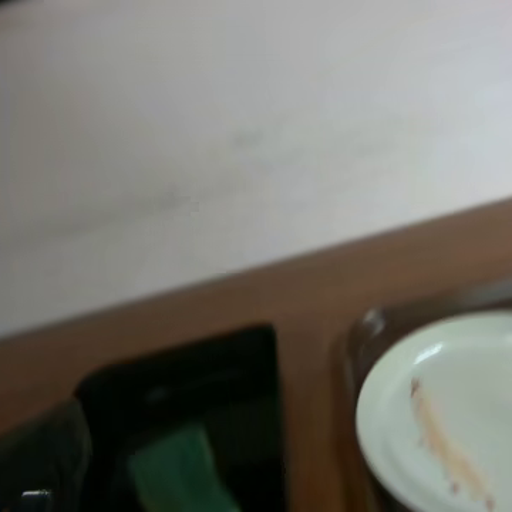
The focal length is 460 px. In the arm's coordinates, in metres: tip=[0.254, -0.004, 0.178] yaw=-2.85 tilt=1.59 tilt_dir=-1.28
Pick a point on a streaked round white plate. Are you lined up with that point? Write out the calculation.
Streaked round white plate: at (489, 361)
Spot straight below the gripper: below the image
Offset right in the image: about 0.092 m
Offset up in the image: about 0.218 m
Image right, in the arm's axes = (cos(yaw), sin(yaw)) = (cos(-2.85), sin(-2.85)) = (-0.958, -0.287)
Image up, in the arm's axes = (-sin(yaw), cos(yaw)) = (0.287, -0.958)
Move = offset right * image right + offset up * image up = 0.092 * (-0.958, -0.287) + 0.218 * (0.287, -0.958) = (-0.026, -0.235) m
Goal = tip + move = (0.254, -0.004) + (-0.026, -0.235) = (0.228, -0.239) m
Length of the move = sqrt((-0.026)^2 + (-0.235)^2) = 0.236 m
Lined up (within 0.02 m)? 0.236 >= 0.02, so no
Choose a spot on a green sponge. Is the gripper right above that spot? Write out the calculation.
Green sponge: at (172, 470)
Spot straight below the gripper: below the image
Offset right in the image: about -0.140 m
Offset up in the image: about 0.144 m
Image right, in the arm's axes = (cos(yaw), sin(yaw)) = (cos(-2.85), sin(-2.85)) = (-0.958, -0.287)
Image up, in the arm's axes = (-sin(yaw), cos(yaw)) = (0.287, -0.958)
Move = offset right * image right + offset up * image up = -0.140 * (-0.958, -0.287) + 0.144 * (0.287, -0.958) = (0.175, -0.098) m
Goal = tip + move = (0.254, -0.004) + (0.175, -0.098) = (0.429, -0.102) m
Length of the move = sqrt(0.175^2 + (-0.098)^2) = 0.201 m
Lined up (within 0.02 m)? 0.201 >= 0.02, so no
